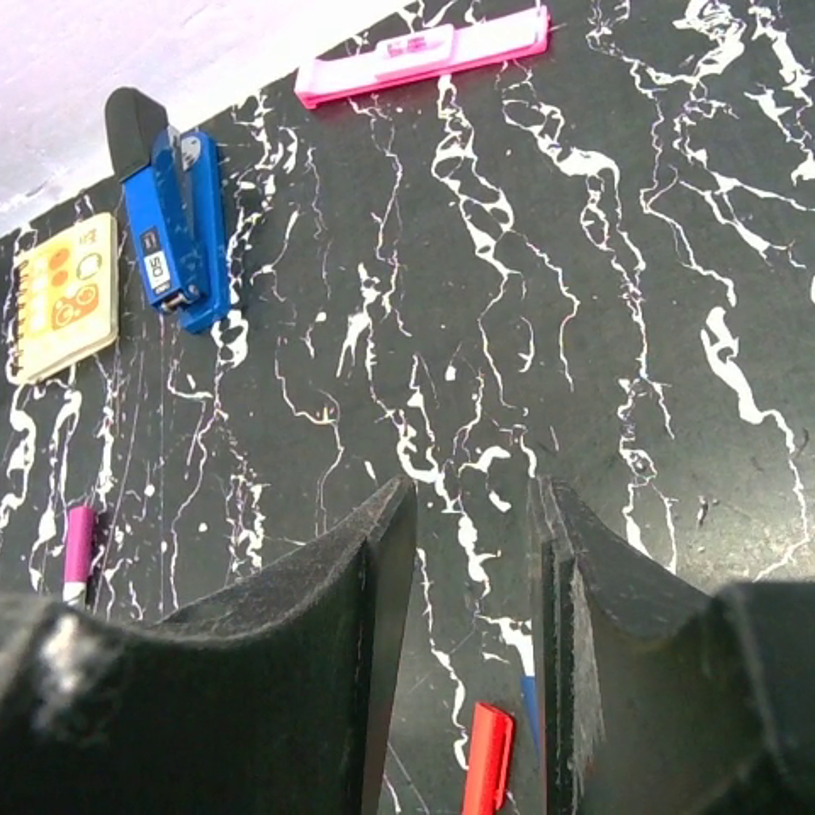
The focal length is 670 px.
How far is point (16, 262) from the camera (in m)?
0.49
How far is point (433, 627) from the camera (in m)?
0.28
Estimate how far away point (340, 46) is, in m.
0.43
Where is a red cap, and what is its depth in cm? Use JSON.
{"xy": [486, 758], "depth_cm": 24.7}
